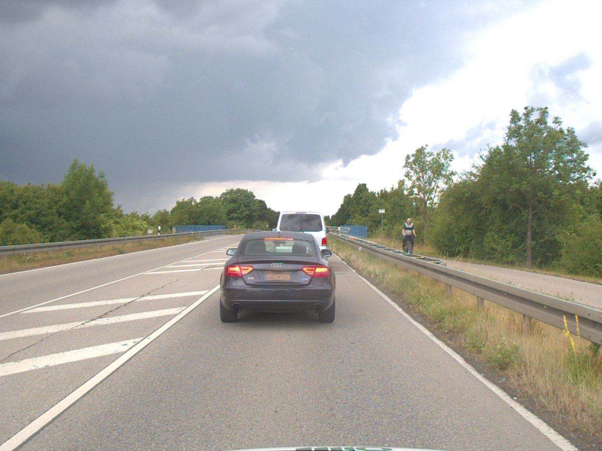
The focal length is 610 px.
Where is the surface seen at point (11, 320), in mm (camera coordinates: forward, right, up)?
(9710, -4589, -1434)

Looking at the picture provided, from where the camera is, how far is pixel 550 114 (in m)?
23.5

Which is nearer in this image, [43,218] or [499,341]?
[499,341]

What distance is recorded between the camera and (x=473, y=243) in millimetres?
29544

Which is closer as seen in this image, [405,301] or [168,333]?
[168,333]

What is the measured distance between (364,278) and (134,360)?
1147cm

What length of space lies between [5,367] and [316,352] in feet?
11.4

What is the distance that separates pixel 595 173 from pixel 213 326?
18.4 m

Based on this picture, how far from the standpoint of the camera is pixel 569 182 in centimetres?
2205

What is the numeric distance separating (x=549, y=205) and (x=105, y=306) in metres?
18.2

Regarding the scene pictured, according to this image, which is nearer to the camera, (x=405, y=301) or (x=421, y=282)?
(x=405, y=301)

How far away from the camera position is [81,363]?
6715 millimetres

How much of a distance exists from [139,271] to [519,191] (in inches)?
570

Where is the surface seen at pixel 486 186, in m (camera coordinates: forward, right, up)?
(25.87, 7.96, 1.60)

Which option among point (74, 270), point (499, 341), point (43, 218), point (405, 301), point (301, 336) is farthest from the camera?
point (43, 218)

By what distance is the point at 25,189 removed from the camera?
117ft

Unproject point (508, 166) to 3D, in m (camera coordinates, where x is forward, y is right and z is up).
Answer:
(22.76, 7.81, 2.13)

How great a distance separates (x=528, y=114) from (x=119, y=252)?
1988 cm

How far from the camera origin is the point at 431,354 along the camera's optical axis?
24.0ft

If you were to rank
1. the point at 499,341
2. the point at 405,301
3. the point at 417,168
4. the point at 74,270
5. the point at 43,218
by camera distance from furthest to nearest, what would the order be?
the point at 417,168
the point at 43,218
the point at 74,270
the point at 405,301
the point at 499,341

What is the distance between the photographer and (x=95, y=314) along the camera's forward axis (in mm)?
10370

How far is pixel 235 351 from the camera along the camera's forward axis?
7.70 meters

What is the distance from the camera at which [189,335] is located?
852cm
